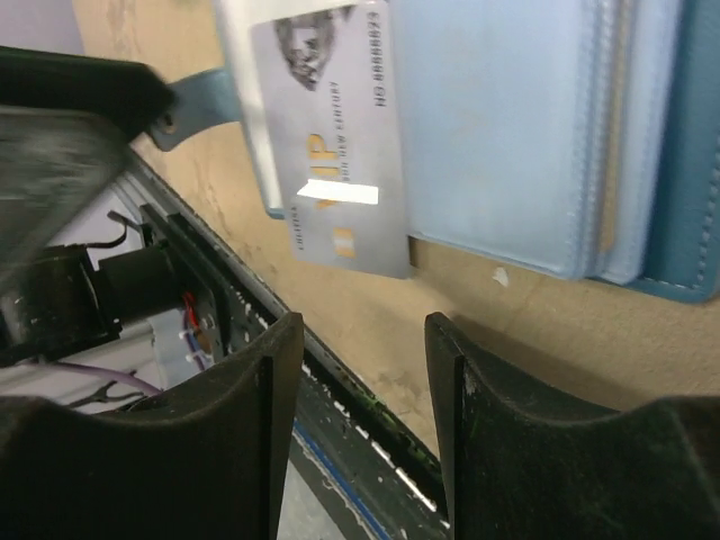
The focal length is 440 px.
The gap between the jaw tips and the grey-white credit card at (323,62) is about 8.4 cm.
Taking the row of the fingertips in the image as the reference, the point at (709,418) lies below it.
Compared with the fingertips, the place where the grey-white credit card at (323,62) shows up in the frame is higher.
